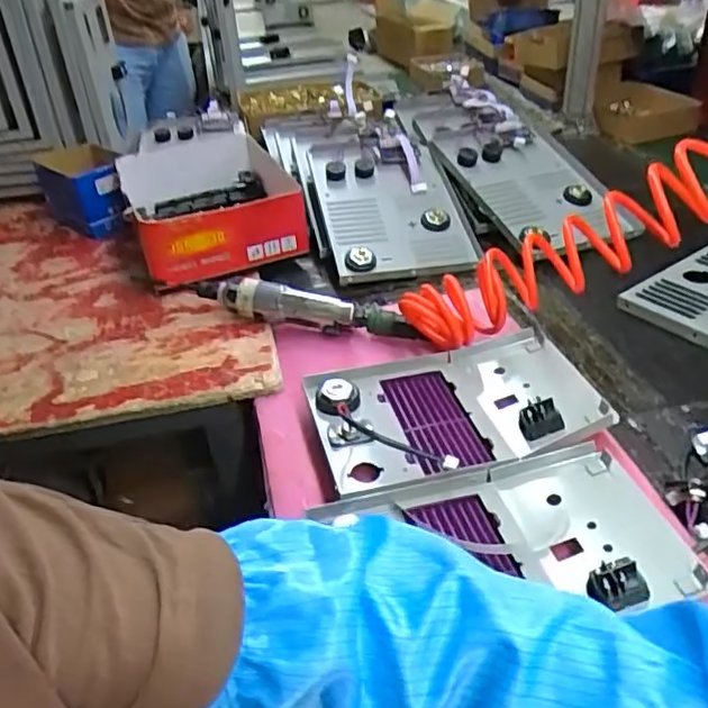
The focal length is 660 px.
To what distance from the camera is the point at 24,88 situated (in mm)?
1063

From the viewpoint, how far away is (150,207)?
3.381 ft

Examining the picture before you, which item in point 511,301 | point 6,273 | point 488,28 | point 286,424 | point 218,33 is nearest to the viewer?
point 286,424

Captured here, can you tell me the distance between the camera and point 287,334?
739mm

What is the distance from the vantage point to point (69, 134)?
111.6 cm

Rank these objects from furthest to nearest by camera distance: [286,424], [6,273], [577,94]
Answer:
1. [577,94]
2. [6,273]
3. [286,424]

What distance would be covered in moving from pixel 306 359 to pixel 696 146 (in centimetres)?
42.8

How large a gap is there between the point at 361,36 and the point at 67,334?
2.138m

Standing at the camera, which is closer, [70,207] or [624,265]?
[624,265]

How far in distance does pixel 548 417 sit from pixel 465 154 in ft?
1.844

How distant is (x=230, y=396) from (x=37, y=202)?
0.756m

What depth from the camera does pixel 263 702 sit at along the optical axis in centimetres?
25.2

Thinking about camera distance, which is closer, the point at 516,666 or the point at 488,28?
the point at 516,666

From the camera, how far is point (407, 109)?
1198 millimetres

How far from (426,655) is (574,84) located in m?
1.206

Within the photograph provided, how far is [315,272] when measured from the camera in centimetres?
87.9

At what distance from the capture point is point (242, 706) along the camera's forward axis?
257 mm

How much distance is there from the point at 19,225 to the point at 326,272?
0.575 meters

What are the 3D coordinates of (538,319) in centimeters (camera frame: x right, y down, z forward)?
(20.2, -3.7, 71.5)

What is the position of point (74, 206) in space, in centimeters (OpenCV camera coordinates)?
(-42.9, -22.7, 100.8)

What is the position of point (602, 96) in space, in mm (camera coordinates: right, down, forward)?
(539, -559, 1422)

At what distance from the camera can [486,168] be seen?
100.6cm

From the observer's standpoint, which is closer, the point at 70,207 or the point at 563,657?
the point at 563,657
